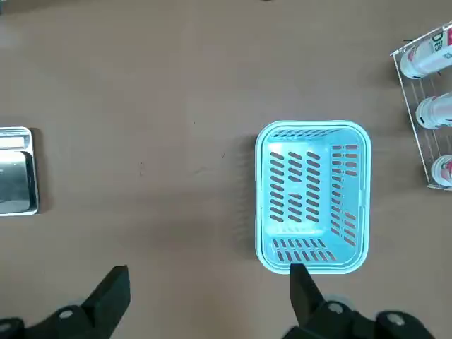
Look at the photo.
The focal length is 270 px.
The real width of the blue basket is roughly 0.199 m.
